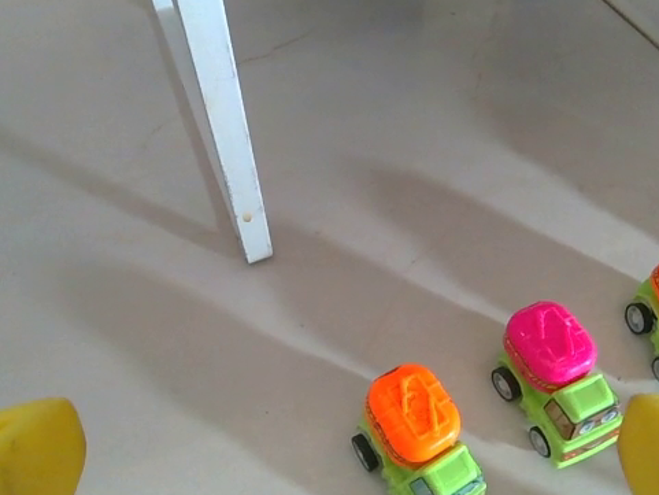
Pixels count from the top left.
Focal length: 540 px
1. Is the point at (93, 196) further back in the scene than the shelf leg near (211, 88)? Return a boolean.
True
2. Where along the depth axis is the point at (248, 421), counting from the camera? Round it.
Approximately 21 centimeters
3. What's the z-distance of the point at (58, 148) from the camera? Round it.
Approximately 28 centimeters
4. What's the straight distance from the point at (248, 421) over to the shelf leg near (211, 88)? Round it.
Approximately 12 centimeters
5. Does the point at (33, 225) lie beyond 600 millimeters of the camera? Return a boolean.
False
